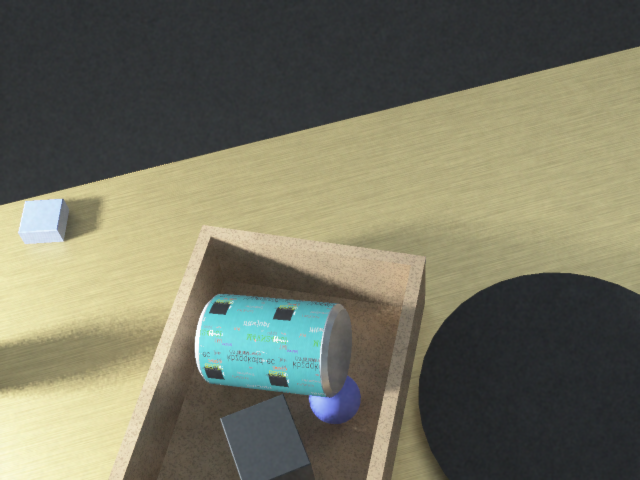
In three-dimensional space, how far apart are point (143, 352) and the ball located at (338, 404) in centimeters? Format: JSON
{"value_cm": 20.0}

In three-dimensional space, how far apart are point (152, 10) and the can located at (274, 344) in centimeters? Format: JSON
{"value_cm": 156.4}

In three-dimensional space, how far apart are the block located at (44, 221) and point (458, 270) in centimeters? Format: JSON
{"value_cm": 40.8}

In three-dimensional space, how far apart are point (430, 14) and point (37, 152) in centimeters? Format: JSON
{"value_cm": 89.8}

